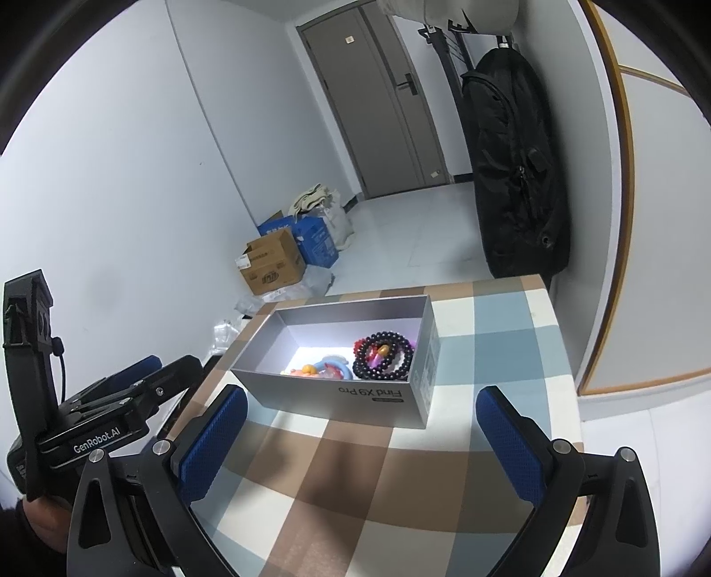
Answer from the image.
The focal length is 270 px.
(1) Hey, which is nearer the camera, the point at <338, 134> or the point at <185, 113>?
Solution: the point at <185, 113>
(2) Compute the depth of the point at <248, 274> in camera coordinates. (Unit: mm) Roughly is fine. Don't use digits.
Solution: one thousand one hundred eighty-seven millimetres
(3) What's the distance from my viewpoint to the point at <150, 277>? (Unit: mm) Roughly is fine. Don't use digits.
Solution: eight hundred twenty-four millimetres
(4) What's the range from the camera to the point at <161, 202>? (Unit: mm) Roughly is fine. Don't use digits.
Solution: eight hundred forty-five millimetres
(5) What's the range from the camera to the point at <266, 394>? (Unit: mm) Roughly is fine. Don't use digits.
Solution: two hundred forty-six millimetres
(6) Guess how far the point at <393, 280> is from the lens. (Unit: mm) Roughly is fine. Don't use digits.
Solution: one thousand two hundred twenty-two millimetres
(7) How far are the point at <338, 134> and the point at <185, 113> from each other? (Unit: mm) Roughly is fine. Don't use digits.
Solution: one thousand five hundred eighty-four millimetres
